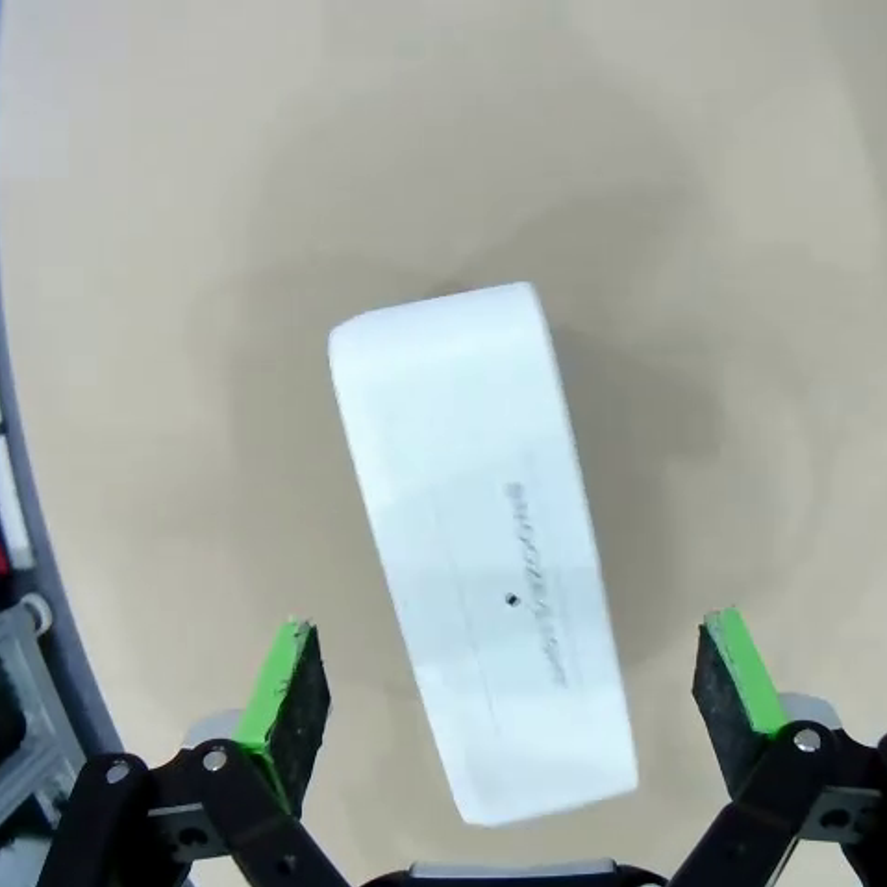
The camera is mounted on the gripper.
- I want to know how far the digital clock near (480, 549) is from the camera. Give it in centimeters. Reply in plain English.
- The estimated depth of the digital clock near (480, 549) from the camera is 14 cm.
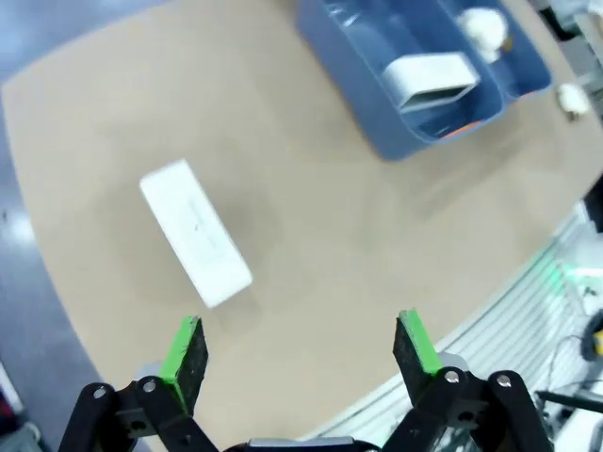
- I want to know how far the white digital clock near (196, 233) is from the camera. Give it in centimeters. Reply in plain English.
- The estimated depth of the white digital clock near (196, 233) from the camera is 29 cm.
